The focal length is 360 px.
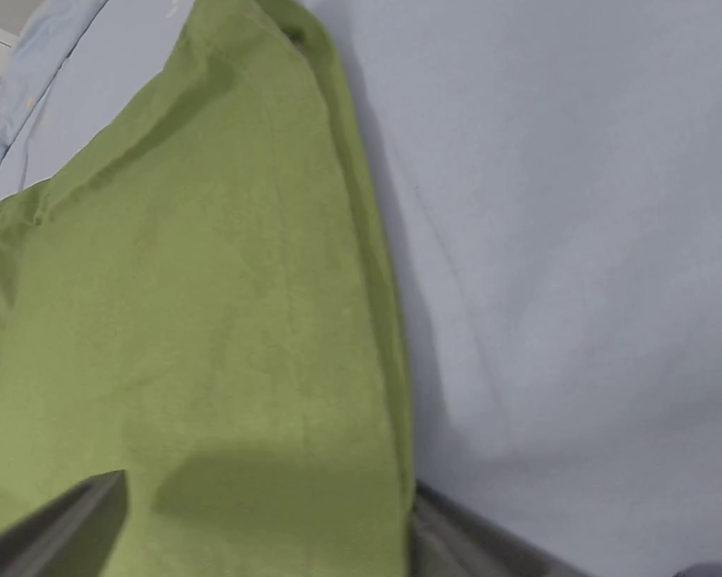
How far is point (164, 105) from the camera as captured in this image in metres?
0.12

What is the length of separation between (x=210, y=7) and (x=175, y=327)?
106mm

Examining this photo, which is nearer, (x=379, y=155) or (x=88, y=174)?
(x=379, y=155)

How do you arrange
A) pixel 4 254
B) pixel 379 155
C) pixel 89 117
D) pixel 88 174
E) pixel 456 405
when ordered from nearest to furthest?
1. pixel 456 405
2. pixel 379 155
3. pixel 88 174
4. pixel 4 254
5. pixel 89 117

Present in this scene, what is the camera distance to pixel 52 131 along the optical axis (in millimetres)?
275

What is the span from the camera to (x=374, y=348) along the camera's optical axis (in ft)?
0.28

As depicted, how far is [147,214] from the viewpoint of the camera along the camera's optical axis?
0.12 meters

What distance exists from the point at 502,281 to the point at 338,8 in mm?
112

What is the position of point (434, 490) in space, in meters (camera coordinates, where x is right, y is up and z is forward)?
(0.018, -0.043, 0.075)

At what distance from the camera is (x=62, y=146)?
241 millimetres

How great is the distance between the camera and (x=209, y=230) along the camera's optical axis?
106 millimetres

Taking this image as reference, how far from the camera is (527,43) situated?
85mm

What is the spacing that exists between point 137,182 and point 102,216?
3.0 cm

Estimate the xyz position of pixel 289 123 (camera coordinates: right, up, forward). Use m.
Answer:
(-0.019, 0.049, 0.102)

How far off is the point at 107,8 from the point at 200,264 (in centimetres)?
44.2

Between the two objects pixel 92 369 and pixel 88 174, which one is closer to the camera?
pixel 92 369

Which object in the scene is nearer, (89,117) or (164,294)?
(164,294)

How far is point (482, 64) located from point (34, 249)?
26.1cm

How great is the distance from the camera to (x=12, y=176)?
0.36 metres

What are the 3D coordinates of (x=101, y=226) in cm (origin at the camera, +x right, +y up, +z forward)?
(-11.6, 3.0, 13.7)

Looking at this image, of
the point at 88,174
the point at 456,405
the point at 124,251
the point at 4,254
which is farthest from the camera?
the point at 4,254

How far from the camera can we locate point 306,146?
0.325 ft

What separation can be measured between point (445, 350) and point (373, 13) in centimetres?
10.8
